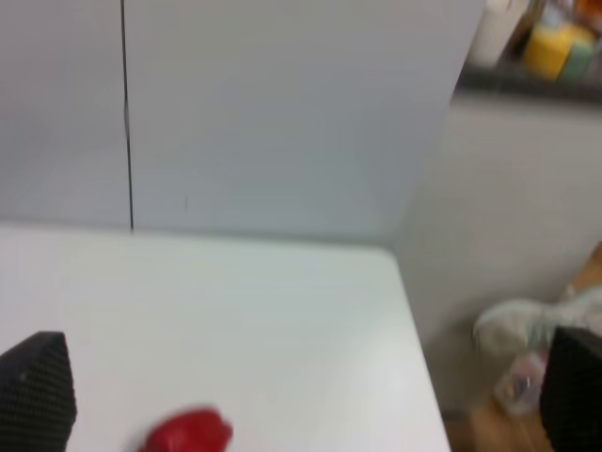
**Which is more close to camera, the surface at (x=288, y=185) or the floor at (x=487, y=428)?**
the surface at (x=288, y=185)

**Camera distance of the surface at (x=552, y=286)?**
~113.3cm

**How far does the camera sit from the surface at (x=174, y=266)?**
~76.0cm

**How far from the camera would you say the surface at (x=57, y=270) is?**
~71.7cm

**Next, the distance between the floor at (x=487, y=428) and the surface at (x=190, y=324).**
~111.9cm

